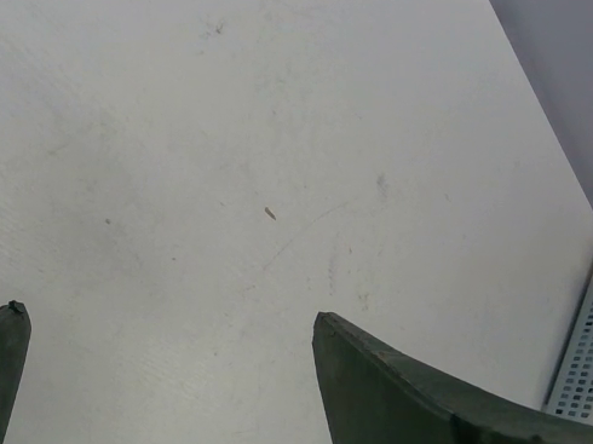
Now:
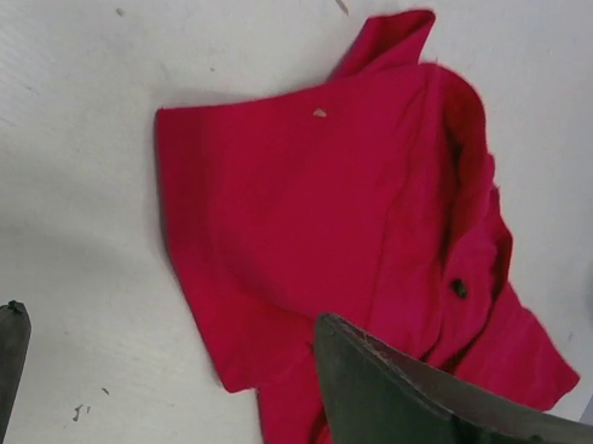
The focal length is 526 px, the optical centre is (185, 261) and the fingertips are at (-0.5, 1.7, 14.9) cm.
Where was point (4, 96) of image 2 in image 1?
[23, 276]
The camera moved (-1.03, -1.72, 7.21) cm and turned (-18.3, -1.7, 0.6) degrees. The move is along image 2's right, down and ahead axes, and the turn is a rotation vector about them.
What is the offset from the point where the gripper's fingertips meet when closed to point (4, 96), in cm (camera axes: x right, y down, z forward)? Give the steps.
In image 1: (23, 276)
Lens distortion: small
With the camera's turn undone = (23, 276) rotated by (18.3, 1.7, -0.6) degrees = (33, 106)
Shift in x = 33 − 4 = 29 px
Pixels from centre = 33 − 185 = -152 px
Depth = (focal length × move right − pixels from centre × move ahead) / shift = (526 × (-1.03) − (-152) × 7.21) / 29 = (-541.78 − (-1095.92)) / 29 = 554.14 / 29 = 19.1 cm
Right of the camera = (x − centre x) × depth / focal length = (4 − 185) × 19.1 / 526 = -6.6 cm
Down from the camera = (y − centre y) × depth / focal length = (96 − 261) × 19.1 / 526 = -6.0 cm
Offset = (right, down, depth) − fingertips = (-6.6, -6.0, 19.1) − (-0.5, 1.7, 14.9) = (-6.1, -7.7, 4.2) cm
If I closed now, would that point be between the fingertips? no
